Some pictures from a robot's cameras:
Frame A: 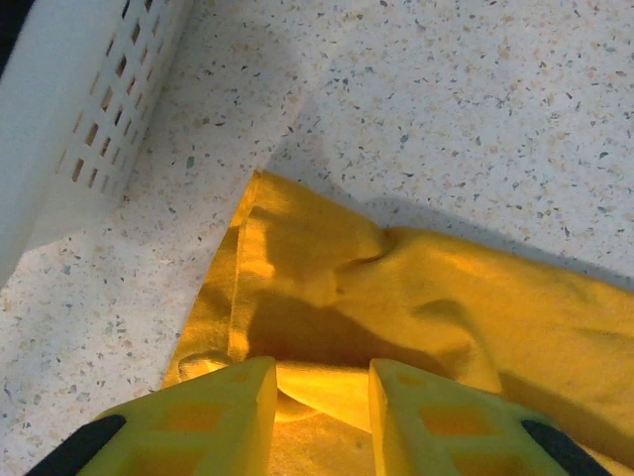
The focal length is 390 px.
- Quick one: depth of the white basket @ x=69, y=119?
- 0.066 meters
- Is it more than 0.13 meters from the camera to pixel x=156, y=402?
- no
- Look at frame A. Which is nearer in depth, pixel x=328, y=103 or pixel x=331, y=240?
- pixel x=331, y=240
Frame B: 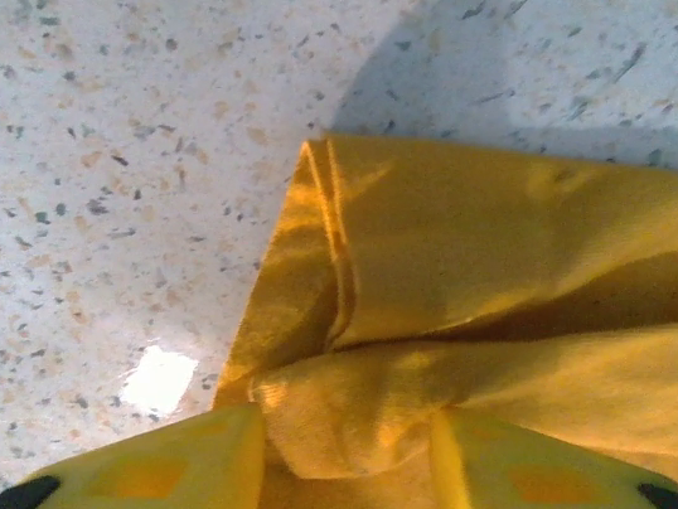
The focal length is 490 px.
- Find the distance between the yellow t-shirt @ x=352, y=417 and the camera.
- 0.105 meters
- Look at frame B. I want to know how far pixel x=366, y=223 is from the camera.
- 0.100 meters
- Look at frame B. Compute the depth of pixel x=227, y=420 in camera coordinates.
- 0.082 meters
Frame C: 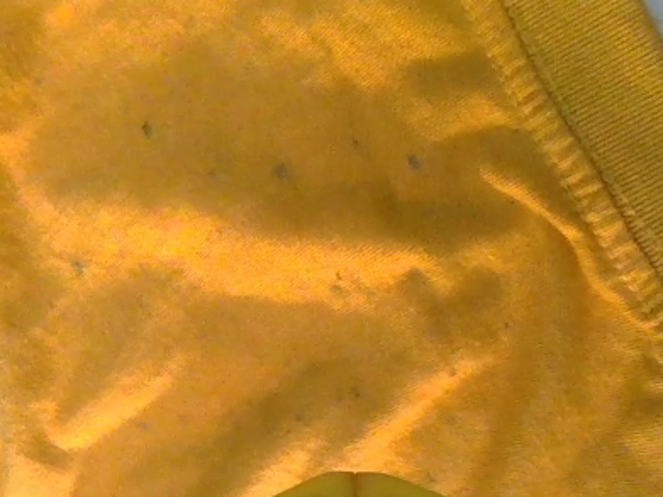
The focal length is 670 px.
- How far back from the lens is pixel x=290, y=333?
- 0.159 meters
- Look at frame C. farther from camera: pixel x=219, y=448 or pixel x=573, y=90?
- pixel x=219, y=448
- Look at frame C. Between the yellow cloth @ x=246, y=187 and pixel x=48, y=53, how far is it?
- 0.067 meters
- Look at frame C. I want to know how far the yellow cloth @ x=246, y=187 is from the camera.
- 0.156 meters
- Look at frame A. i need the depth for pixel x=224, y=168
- 0.169 meters
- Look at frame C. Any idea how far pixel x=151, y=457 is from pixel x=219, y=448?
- 0.023 meters
